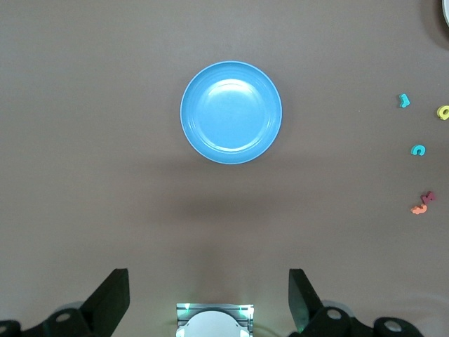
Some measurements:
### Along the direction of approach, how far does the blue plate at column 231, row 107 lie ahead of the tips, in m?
0.391 m

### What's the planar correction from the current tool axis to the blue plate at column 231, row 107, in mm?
right: 20 mm, up: 156 mm

